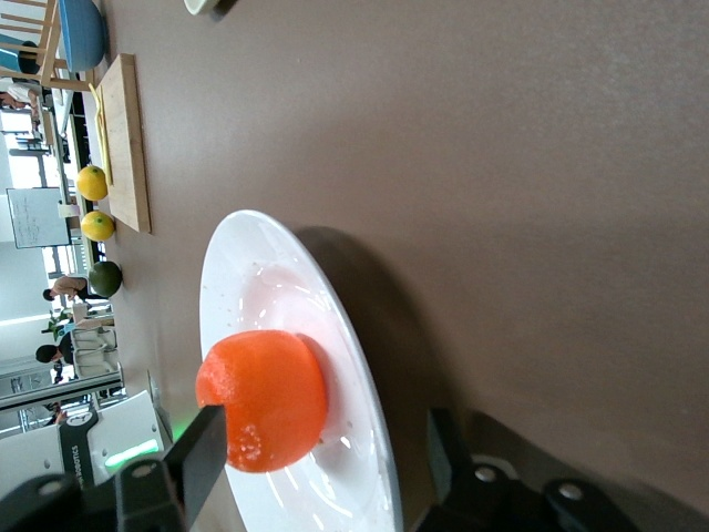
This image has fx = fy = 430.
depth to the orange seen at (x=261, y=374) (cm) = 21
depth to the plate seen at (x=261, y=279) (cm) = 25
the orange seen at (x=261, y=374) left-right relation to gripper = left
jaw alignment to the plate seen at (x=261, y=279) (cm) = 4 to the left; 4 up
